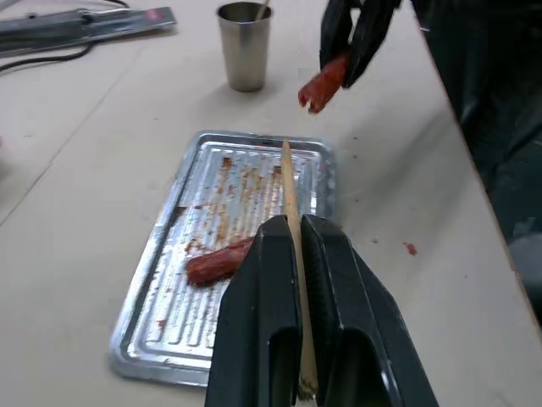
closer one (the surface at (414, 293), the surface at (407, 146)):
The surface at (414, 293).
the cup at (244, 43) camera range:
36 cm.
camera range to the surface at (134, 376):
19 cm.
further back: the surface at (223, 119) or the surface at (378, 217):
The surface at (223, 119).
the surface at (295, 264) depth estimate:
7 cm.
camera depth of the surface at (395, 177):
31 cm.
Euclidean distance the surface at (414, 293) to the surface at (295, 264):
20 cm.
